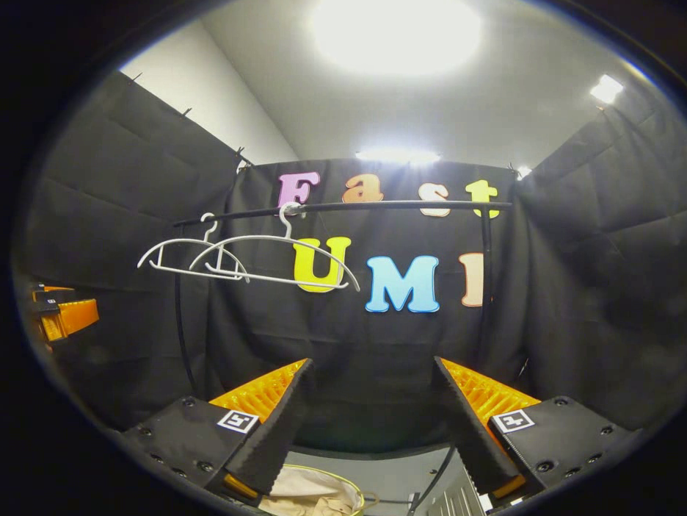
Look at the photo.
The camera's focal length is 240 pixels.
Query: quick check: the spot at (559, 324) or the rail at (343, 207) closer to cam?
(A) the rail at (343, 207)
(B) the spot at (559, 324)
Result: A
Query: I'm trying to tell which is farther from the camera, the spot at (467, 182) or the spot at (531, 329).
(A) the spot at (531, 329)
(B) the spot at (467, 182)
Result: B
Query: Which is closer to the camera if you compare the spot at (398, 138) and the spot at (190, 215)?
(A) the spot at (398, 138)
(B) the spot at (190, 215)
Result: B
